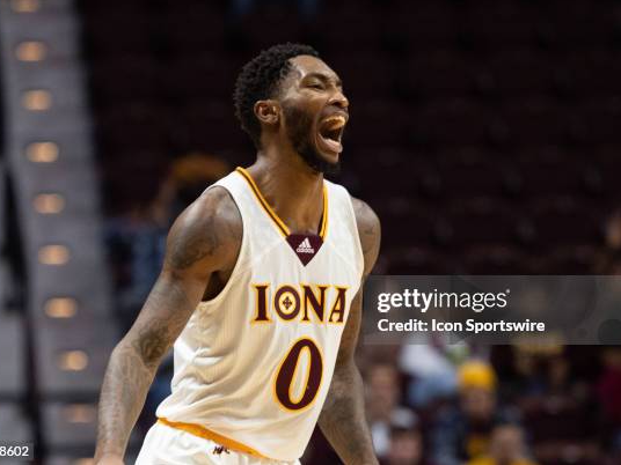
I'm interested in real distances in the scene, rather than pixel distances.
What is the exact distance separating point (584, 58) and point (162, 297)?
14.2 m

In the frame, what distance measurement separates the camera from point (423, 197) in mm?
18175

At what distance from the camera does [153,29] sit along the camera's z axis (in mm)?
19979

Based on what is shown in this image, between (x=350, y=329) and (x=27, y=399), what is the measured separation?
19.8 ft

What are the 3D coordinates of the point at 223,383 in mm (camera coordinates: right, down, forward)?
(-233, 402, 6972)

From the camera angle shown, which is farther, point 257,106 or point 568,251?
point 568,251

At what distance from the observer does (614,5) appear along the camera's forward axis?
21603 millimetres

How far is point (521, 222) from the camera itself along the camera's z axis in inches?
693

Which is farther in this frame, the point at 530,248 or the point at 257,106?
the point at 530,248

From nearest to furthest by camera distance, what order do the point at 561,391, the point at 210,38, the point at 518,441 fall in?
the point at 518,441 < the point at 561,391 < the point at 210,38

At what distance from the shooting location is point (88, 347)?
14.6m

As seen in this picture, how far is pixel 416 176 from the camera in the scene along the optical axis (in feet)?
59.4

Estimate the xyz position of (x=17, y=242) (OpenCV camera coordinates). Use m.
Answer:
(-1.65, 0.06, 14.77)

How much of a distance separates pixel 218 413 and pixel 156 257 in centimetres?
731

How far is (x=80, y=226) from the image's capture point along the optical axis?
16510 mm

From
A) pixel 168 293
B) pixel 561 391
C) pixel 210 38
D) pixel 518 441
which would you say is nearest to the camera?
pixel 168 293

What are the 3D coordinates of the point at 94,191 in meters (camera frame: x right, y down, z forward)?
(-1.42, -0.27, 17.18)

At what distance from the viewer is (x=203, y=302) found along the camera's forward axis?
22.8 feet

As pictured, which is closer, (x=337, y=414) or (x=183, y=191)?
(x=337, y=414)

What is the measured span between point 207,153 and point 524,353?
10.8ft

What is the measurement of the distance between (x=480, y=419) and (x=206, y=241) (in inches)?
279

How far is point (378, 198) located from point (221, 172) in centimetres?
250

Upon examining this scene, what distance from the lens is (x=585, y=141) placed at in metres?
19.5
